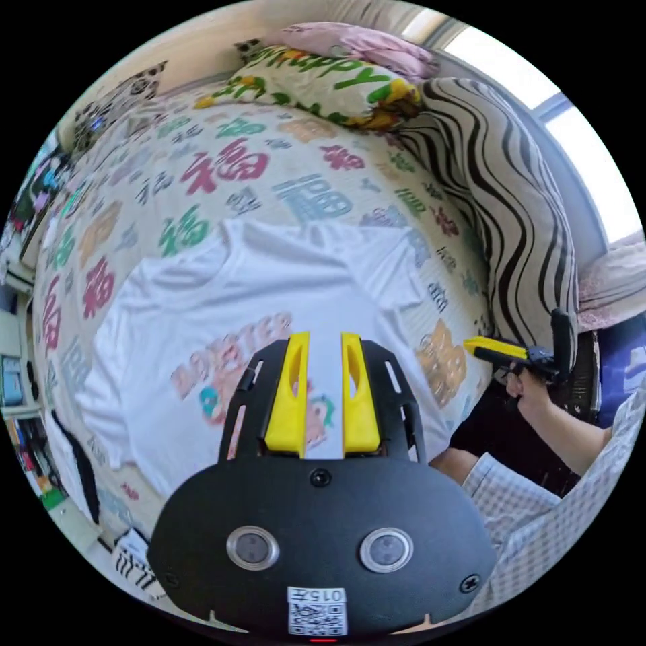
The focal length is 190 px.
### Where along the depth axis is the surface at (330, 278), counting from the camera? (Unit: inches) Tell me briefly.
18.5 in or so.

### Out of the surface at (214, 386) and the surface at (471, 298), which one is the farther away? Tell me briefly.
the surface at (471, 298)

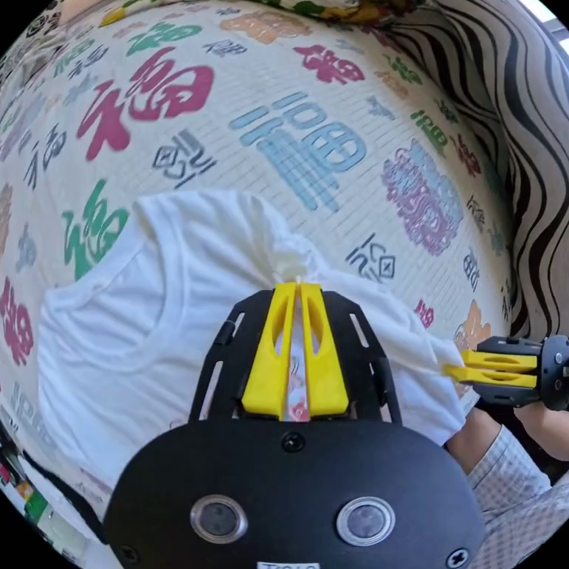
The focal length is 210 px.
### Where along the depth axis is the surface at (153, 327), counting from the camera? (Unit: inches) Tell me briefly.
10.3 in or so.

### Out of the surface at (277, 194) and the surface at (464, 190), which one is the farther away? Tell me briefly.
the surface at (464, 190)

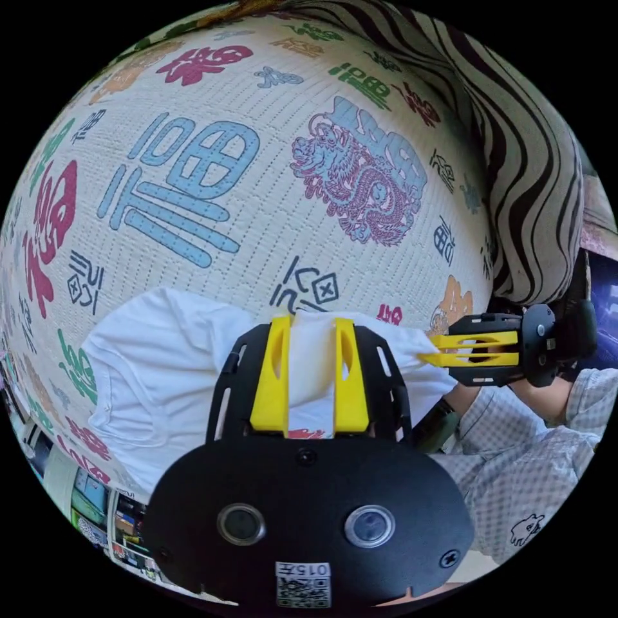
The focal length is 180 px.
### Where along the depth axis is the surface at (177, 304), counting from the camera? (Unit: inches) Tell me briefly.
7.1 in or so.

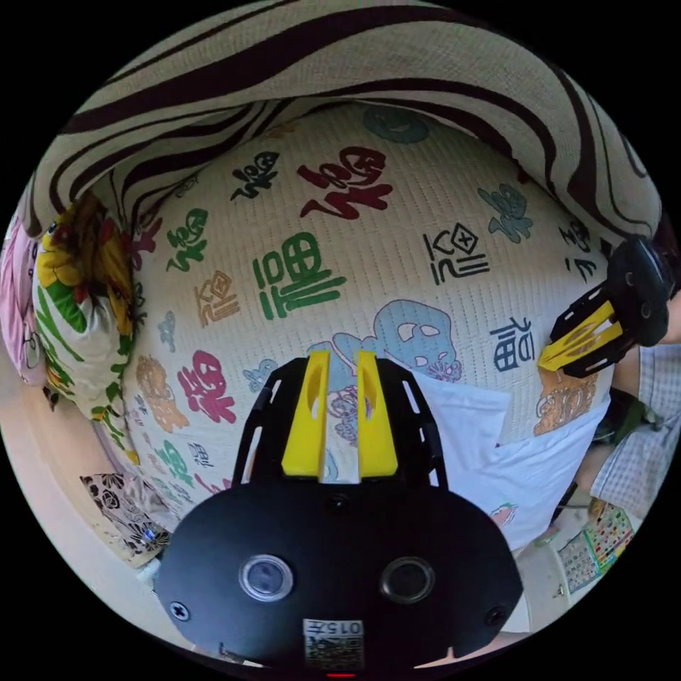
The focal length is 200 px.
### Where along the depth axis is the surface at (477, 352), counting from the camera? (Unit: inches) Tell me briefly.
9.4 in or so.

